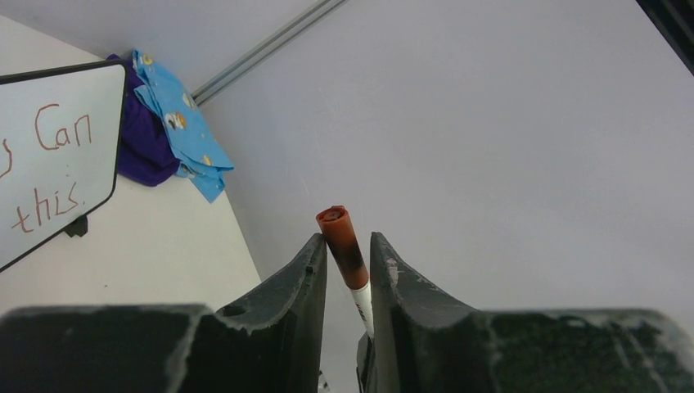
Sideways distance, fingertips to the whiteboard at 61,102?
The off-center distance of the whiteboard at 61,102 from the gripper centerline is 29.2 cm to the left.

how far ahead along the gripper direction is the whiteboard at 61,102
In the gripper's forward direction, the gap from the tips to the whiteboard at 61,102 measures 22.2 cm.

